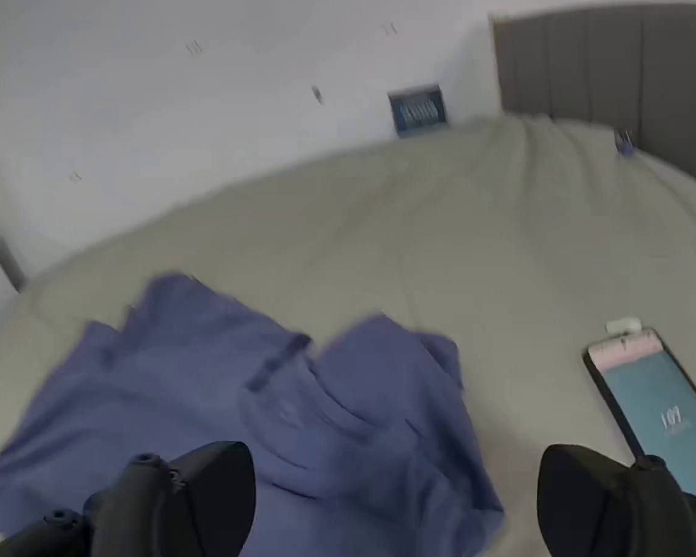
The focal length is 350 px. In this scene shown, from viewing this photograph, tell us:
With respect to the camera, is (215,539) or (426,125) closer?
(215,539)

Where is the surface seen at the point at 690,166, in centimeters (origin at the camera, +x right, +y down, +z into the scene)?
(49.9, -18.0, 32.5)

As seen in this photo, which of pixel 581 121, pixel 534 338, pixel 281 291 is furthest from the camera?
pixel 581 121

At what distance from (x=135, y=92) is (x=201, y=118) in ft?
0.898

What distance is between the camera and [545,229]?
374 mm

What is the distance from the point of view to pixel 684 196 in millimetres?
310

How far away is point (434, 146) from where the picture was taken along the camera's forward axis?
2.476ft

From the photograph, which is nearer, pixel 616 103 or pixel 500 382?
pixel 500 382

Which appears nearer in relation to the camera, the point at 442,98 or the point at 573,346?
the point at 573,346

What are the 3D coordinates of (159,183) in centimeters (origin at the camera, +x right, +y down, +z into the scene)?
(-69.0, -34.5, 113.0)

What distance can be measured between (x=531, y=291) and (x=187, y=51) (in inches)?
47.06

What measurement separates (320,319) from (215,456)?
0.948 ft

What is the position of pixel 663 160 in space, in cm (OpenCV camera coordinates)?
(49.8, -20.4, 38.1)

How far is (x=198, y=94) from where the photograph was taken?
99.0 centimetres

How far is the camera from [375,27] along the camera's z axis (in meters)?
0.918

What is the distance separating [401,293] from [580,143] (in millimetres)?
483

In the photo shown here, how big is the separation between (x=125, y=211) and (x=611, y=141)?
1501 millimetres

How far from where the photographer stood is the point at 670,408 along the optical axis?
16.2cm

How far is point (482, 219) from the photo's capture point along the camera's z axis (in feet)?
1.408

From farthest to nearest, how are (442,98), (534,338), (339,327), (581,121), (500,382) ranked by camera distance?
(442,98) > (581,121) > (339,327) > (534,338) > (500,382)

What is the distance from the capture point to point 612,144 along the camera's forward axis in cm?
46.3

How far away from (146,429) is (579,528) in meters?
0.328

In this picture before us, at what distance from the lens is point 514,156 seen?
1.861 ft
